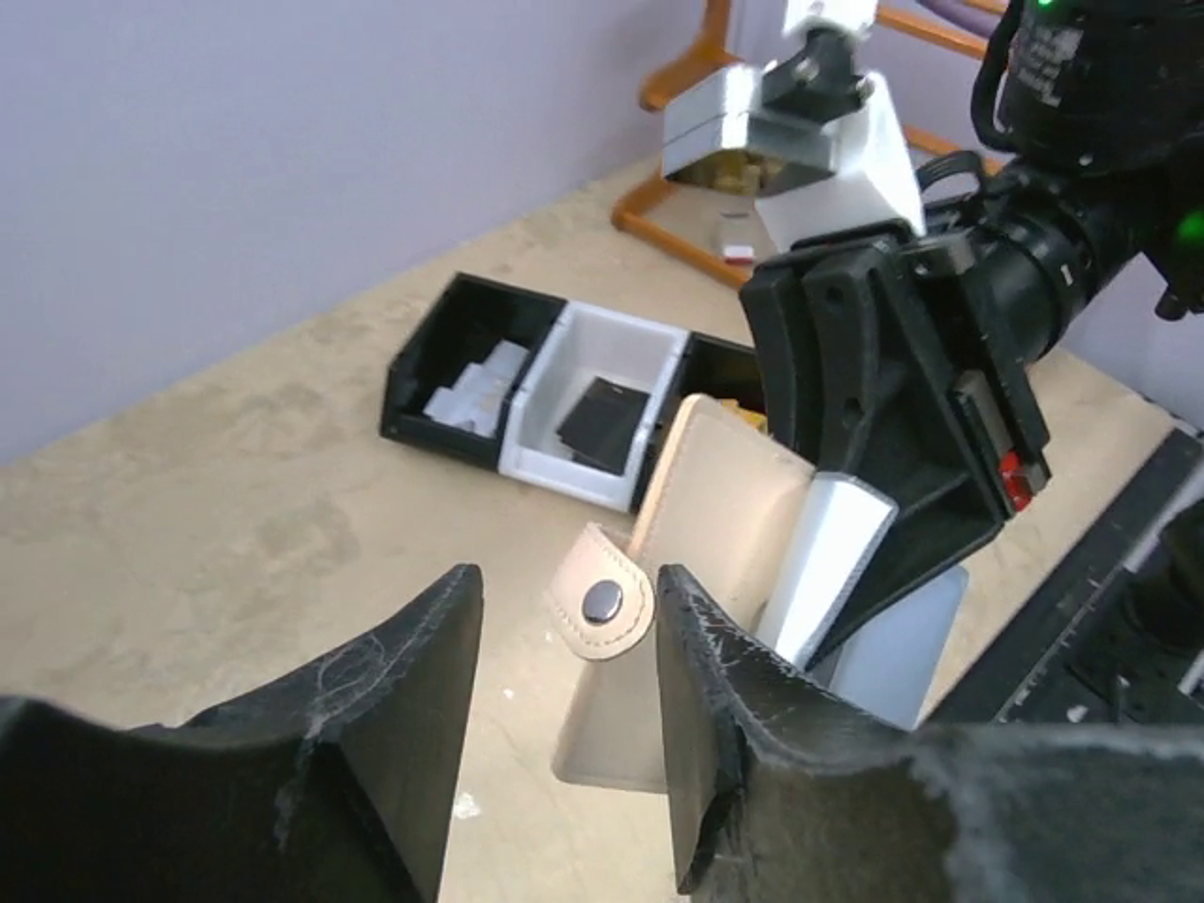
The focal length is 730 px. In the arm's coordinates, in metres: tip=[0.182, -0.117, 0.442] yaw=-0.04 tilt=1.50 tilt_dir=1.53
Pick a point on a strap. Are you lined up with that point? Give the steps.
Strap: pixel (599, 597)
Where the gripper would land, going straight down: (573, 637)
Error right in the picture ≈ 0.006 m
Error up in the picture ≈ 0.008 m
Picture right, in the arm's axes = (cos(yaw), sin(yaw)) = (cos(-0.04), sin(-0.04)) = (0.999, -0.040)
Picture up, in the arm's axes = (-sin(yaw), cos(yaw)) = (0.040, 0.999)
Move = error right × picture right + error up × picture up = 0.006 × (0.999, -0.040) + 0.008 × (0.040, 0.999) = (0.006, 0.008) m
Goal = tip + move = (0.182, -0.117) + (0.006, 0.008) = (0.188, -0.109) m
Length of the move = √(0.006² + 0.008²) = 0.010 m
Lined up (within 0.02 m)? 0.010 < 0.02, so yes
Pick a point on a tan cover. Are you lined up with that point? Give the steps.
Tan cover: pixel (725, 490)
Where the gripper would land, going straight down: (573, 637)
Error right in the picture ≈ 0.039 m
Error up in the picture ≈ 0.043 m
Picture right, in the arm's axes = (cos(yaw), sin(yaw)) = (cos(-0.04), sin(-0.04)) = (0.999, -0.040)
Picture up, in the arm's axes = (-sin(yaw), cos(yaw)) = (0.040, 0.999)
Move = error right × picture right + error up × picture up = 0.039 × (0.999, -0.040) + 0.043 × (0.040, 0.999) = (0.041, 0.041) m
Goal = tip + move = (0.182, -0.117) + (0.041, 0.041) = (0.223, -0.076) m
Length of the move = √(0.041² + 0.041²) = 0.058 m
Lined up (within 0.02 m)? 0.058 ≥ 0.02, so no
